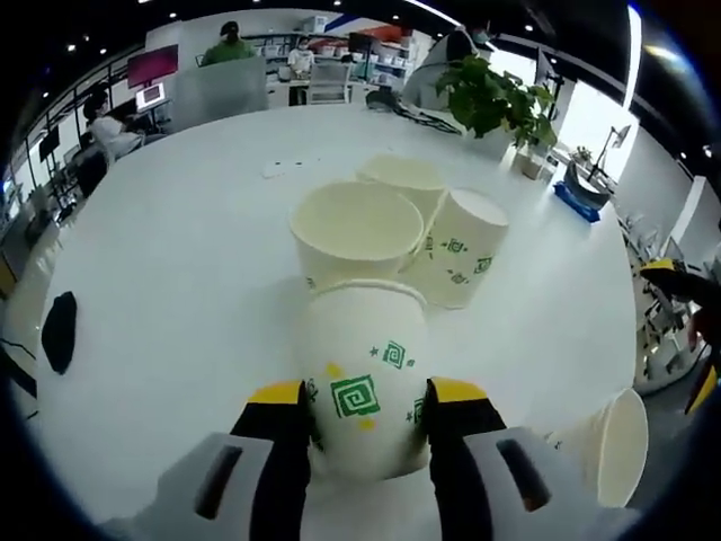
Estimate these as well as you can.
As the crow flies, the upright cup at 355,231 to the round white table at 169,259 is 21.1 cm.
The camera sees the upside-down cup at 462,259 at a depth of 16.2 cm.
The depth at the upright cup at 355,231 is 11.6 cm.
